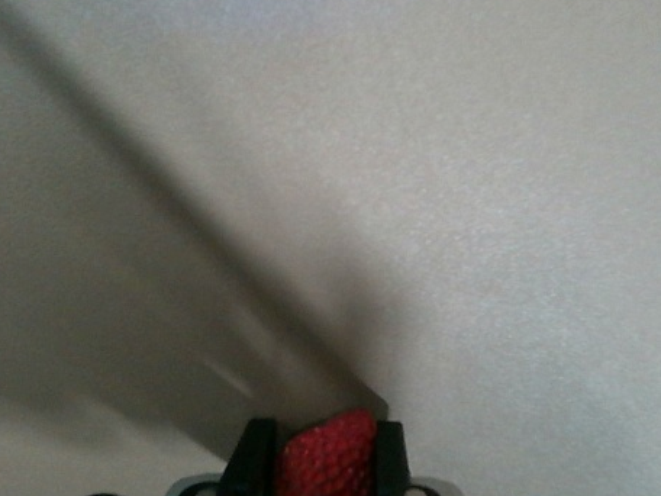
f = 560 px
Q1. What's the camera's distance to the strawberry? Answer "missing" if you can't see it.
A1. About 13.5 centimeters.

